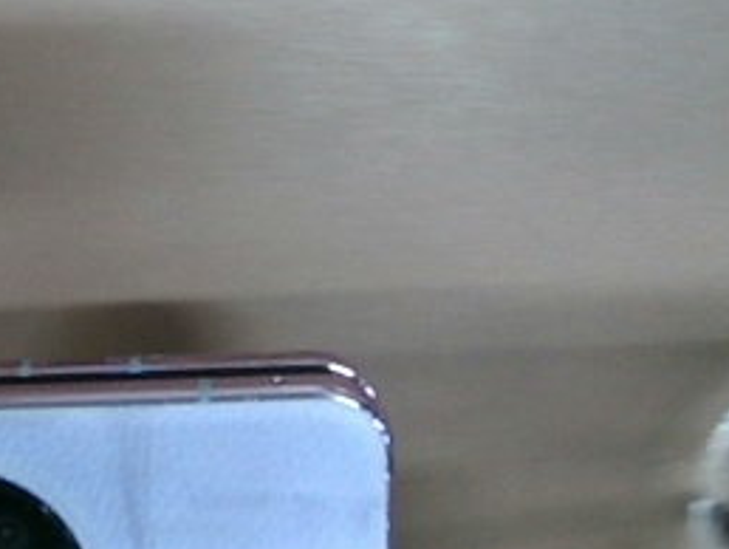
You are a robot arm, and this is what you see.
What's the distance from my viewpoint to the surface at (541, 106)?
about 189 millimeters

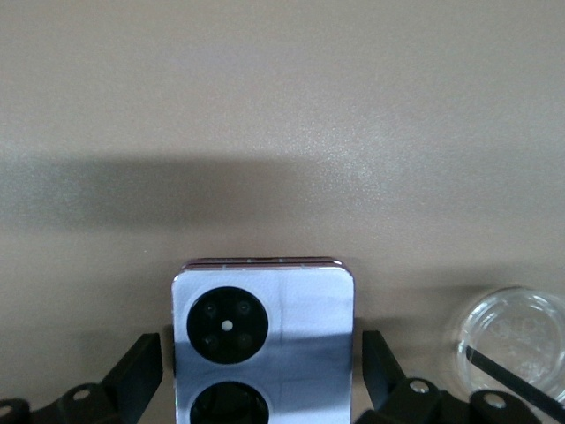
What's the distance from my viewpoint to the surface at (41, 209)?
about 143 millimeters

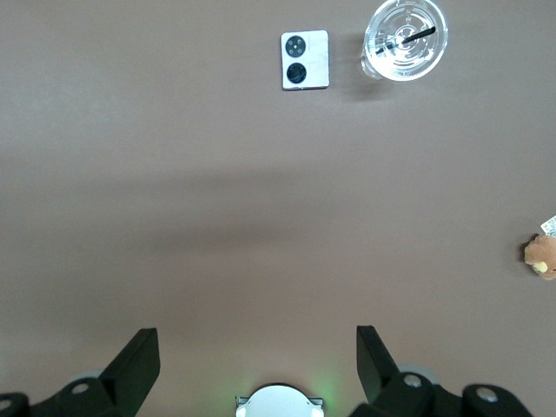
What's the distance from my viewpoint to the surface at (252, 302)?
about 665 millimeters

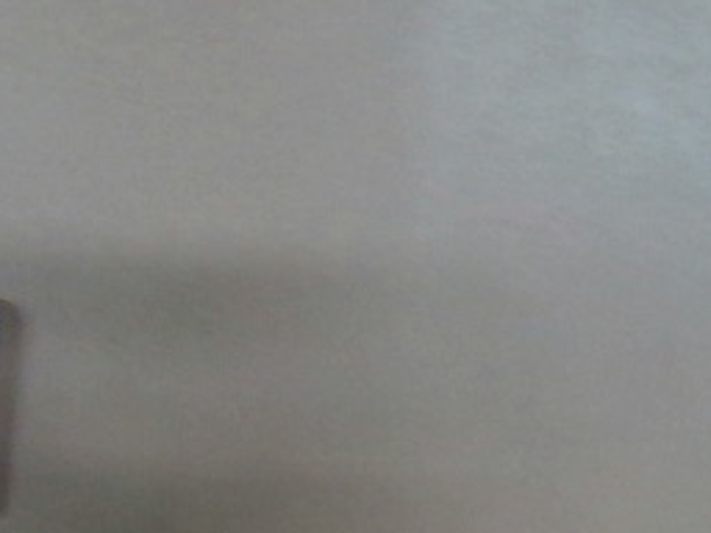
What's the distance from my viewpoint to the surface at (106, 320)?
about 409 millimeters

